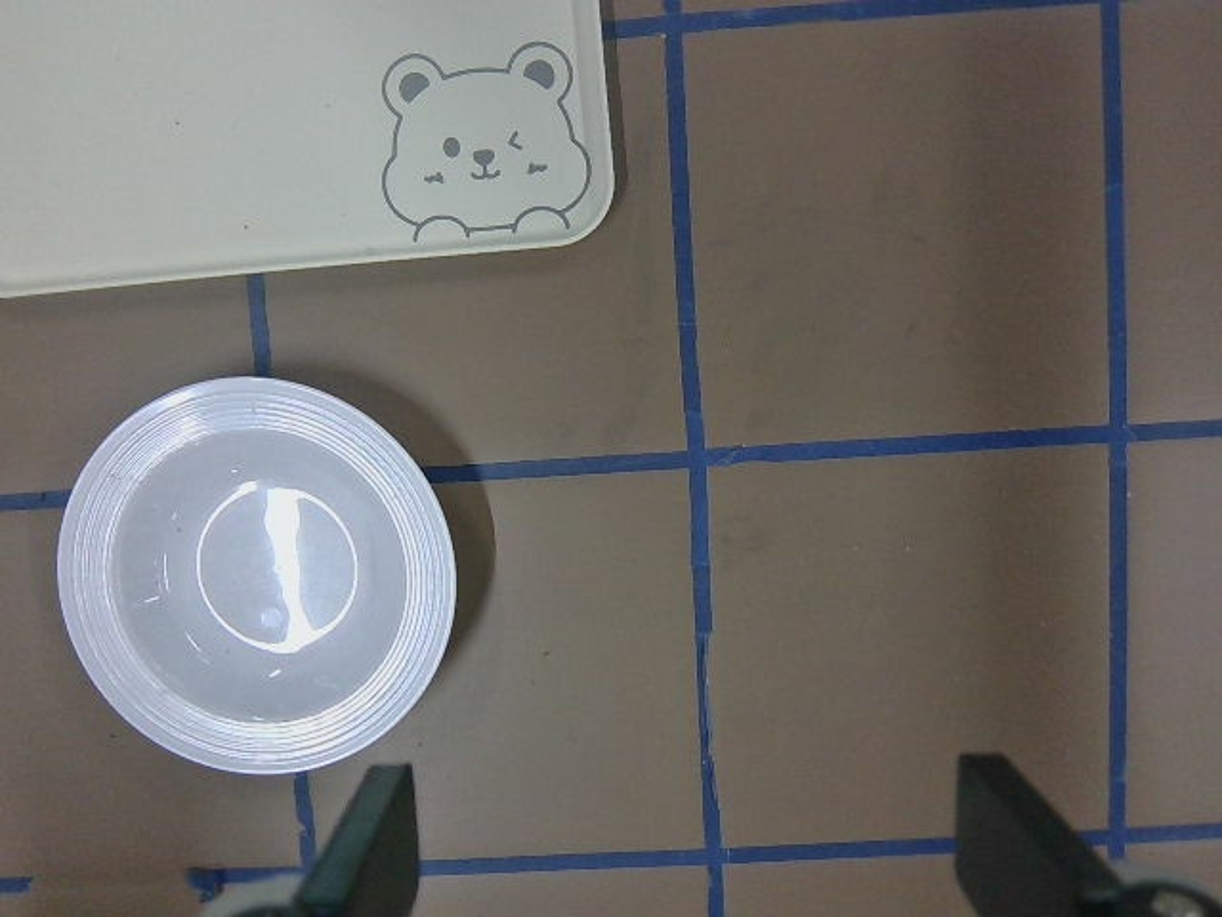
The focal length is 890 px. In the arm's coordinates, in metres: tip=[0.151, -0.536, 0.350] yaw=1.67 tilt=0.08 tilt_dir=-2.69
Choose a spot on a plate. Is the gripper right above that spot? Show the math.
Plate: at (256, 553)
Spot straight below the gripper: (656, 538)
Gap right in the image ≈ -0.233 m
Gap up in the image ≈ -0.004 m
Image right, in the arm's axes = (cos(yaw), sin(yaw)) = (cos(1.67), sin(1.67)) = (-0.099, 0.995)
Image up, in the arm's axes = (-sin(yaw), cos(yaw)) = (-0.995, -0.099)
Move = gap right × image right + gap up × image up = -0.233 × (-0.099, 0.995) + (-0.004) × (-0.995, -0.099) = (0.027, -0.231) m
Target = tip + move = (0.151, -0.536) + (0.027, -0.231) = (0.178, -0.767) m
Distance to move = √(0.027² + (-0.231)²) = 0.233 m
Lined up (within 0.02 m)? 0.233 ≥ 0.02, so no
